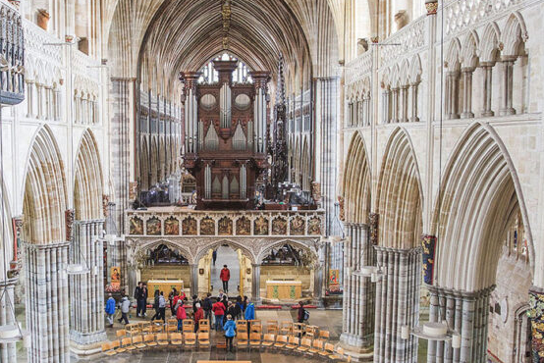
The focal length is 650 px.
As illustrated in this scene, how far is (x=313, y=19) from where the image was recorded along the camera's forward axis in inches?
1327

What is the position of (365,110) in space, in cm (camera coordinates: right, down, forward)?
(281, -217, 2040)

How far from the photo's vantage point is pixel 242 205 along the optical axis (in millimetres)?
31143

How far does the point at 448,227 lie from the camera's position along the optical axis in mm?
13100

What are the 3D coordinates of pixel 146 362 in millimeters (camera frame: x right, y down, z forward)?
(-3982, 5758, 20386)

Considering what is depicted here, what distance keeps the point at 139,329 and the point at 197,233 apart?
658cm

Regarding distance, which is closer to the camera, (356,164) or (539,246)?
(539,246)

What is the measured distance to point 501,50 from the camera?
10741mm

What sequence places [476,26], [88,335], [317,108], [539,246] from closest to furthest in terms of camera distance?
[539,246], [476,26], [88,335], [317,108]

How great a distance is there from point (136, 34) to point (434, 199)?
25006 millimetres

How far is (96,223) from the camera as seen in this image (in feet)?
74.2

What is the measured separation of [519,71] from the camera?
10.6m

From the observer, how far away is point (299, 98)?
42.5 metres

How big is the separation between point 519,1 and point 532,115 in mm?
1802

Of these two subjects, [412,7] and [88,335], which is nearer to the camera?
[412,7]

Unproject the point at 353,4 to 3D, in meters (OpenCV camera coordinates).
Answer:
(2.86, -6.30, 23.77)

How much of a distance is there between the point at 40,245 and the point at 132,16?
2074 cm

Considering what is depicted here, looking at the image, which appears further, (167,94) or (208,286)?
(167,94)

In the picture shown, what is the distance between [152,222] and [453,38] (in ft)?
59.3

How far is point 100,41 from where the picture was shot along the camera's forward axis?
24.0m

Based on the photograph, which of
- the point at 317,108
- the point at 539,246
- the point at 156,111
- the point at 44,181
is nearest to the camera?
the point at 539,246

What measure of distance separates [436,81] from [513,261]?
7.50m

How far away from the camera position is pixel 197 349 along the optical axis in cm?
2187
